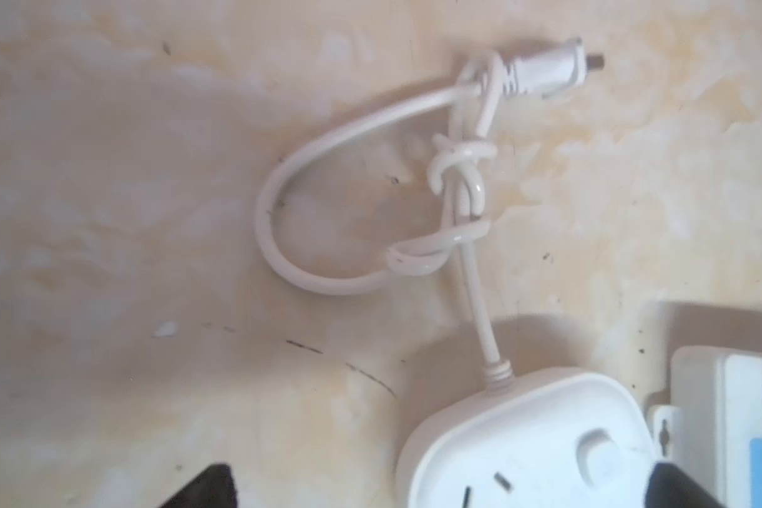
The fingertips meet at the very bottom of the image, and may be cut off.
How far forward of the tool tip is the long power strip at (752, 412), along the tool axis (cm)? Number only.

6.7

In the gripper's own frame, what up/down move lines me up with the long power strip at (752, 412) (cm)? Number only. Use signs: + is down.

4.9

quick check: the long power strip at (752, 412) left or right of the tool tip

right

